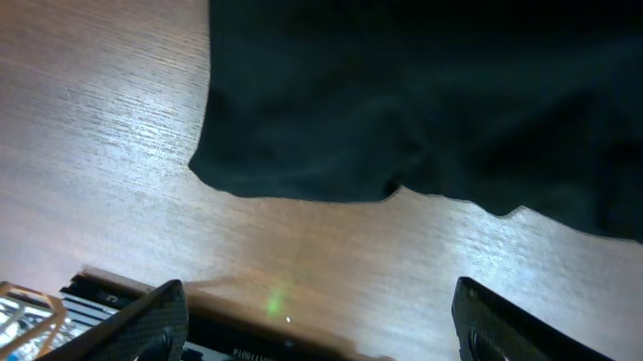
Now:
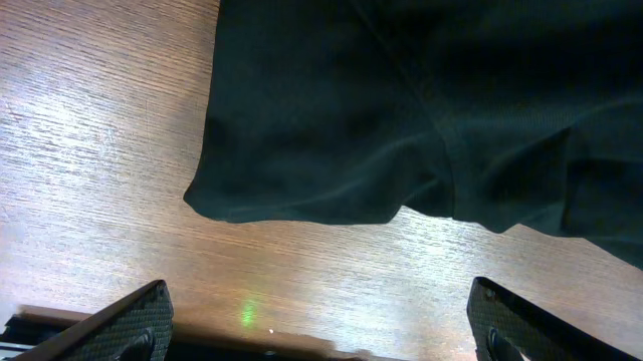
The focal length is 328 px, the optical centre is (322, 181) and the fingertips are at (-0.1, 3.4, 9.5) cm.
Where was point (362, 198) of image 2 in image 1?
[350, 171]
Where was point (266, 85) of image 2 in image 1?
[250, 53]
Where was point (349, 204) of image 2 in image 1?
[339, 177]
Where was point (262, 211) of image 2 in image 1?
[258, 183]
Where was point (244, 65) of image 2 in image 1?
[231, 35]
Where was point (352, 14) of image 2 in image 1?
out of view
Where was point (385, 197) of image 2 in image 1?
[372, 170]
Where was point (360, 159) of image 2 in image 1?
[338, 125]
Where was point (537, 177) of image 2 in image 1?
[545, 153]
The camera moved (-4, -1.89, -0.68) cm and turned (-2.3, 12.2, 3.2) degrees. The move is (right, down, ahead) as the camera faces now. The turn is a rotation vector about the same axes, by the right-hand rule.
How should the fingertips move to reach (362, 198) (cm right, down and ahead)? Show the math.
Match in image 1: (350, 171)
Lens distortion: small
Corrected for the turn = (350, 171) rotated by (2.3, -12.2, -3.2) degrees = (279, 158)
Disparity in x = 279 - 362 = -83 px
Pixels from centre = 279 - 322 = -43 px
Depth = (focal length * move right - pixels from centre * move ahead) / disparity = (328 * (-4) - (-43) * (-0.68)) / (-83) = (-1312 - 29.24) / (-83) = -1341.24 / (-83) = 16.2 cm
Right of the camera = (x - centre x) * depth / focal length = (362 - 322) * 16.2 / 328 = 2.0 cm
Down from the camera = (y - centre y) * depth / focal length = (198 - 181) * 16.2 / 328 = 0.8 cm
Offset = (right, down, depth) - fingertips = (2.0, 0.8, 16.2) - (-0.1, 3.4, 9.5) = (2.1, -2.6, 6.7) cm
Between the fingers? no
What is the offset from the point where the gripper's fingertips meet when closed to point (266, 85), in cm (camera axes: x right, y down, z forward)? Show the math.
Match in image 1: (250, 53)
Lens distortion: small
Corrected for the turn = (250, 53) rotated by (2.3, -12.2, -3.2) degrees = (162, 34)
Disparity in x = 162 - 266 = -104 px
Pixels from centre = 162 - 322 = -160 px
Depth = (focal length * move right - pixels from centre * move ahead) / disparity = (328 * (-4) - (-160) * (-0.68)) / (-104) = (-1312 - 108.8) / (-104) = -1420.8 / (-104) = 13.7 cm
Right of the camera = (x - centre x) * depth / focal length = (266 - 322) * 13.7 / 328 = -2.3 cm
Down from the camera = (y - centre y) * depth / focal length = (85 - 181) * 13.7 / 328 = -4.0 cm
Offset = (right, down, depth) - fingertips = (-2.3, -4.0, 13.7) - (-0.1, 3.4, 9.5) = (-2.2, -7.4, 4.2) cm
Between the fingers? no
